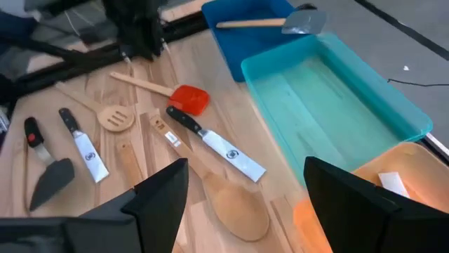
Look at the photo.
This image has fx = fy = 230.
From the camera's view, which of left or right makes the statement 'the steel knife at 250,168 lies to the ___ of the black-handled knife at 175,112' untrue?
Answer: left
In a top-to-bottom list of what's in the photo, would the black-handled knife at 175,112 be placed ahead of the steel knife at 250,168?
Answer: yes
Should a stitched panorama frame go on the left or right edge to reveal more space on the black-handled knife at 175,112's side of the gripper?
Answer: left
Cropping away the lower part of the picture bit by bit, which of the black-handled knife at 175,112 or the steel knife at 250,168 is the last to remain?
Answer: the black-handled knife
